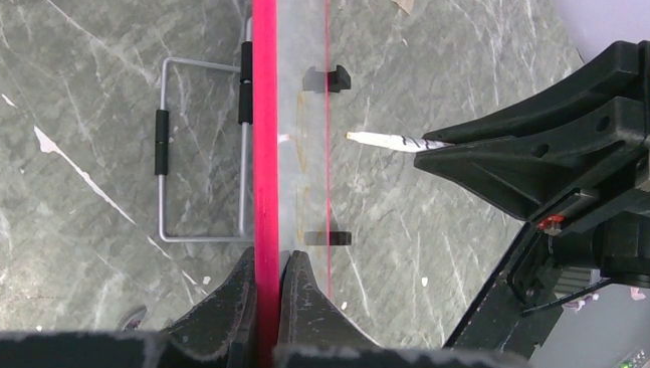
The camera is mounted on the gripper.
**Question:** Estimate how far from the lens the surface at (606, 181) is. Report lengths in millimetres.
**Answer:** About 233 millimetres.

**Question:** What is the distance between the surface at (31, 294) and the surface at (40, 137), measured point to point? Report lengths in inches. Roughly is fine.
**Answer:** roughly 5 inches

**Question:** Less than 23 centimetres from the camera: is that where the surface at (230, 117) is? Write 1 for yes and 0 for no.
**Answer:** 0

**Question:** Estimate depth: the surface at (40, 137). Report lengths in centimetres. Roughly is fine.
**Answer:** Approximately 31 centimetres.

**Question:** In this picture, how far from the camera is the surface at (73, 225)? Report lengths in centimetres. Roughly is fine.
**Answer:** 31 centimetres.

